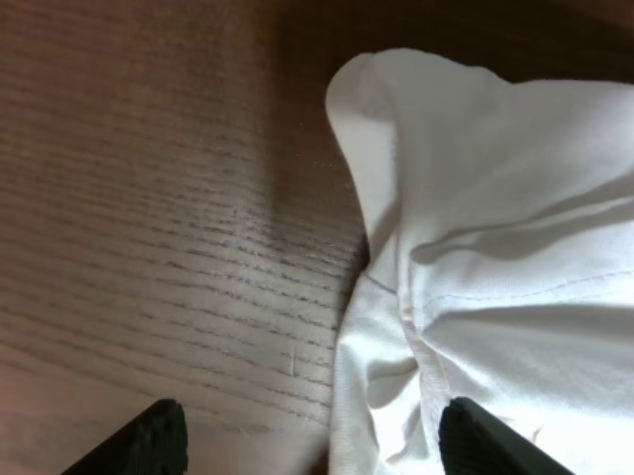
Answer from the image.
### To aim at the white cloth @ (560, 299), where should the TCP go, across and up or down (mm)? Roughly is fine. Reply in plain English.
The alignment correction needed for the white cloth in the tool frame is 73 millimeters to the right and 2 millimeters up.

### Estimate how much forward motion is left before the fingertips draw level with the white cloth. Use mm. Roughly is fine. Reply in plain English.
Ignoring sideways offset, the white cloth is ahead of the fingertips along the gripper's pointing direction by 46 millimeters.

